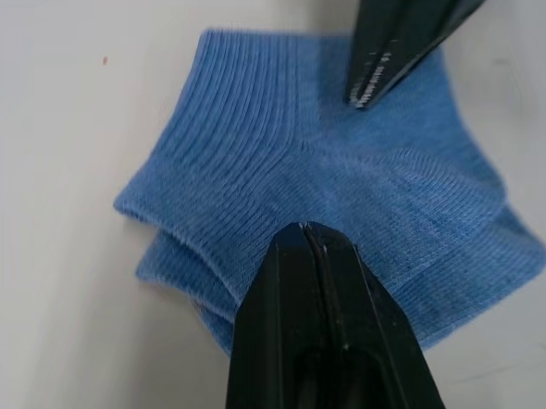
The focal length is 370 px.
Quick one: how much further out is the surface at (231,33) than the surface at (221,291), in centimetres? A rough figure will do.
3

The surface at (418,270) — depth, in centimetres? A rough figure will do.
9

I need to know which of the surface at (335,59) and the surface at (417,240) is farther from the camera.
surface at (335,59)

Distance from camera to the surface at (151,316): does it exceed 18 centimeters? (Y/N)
N

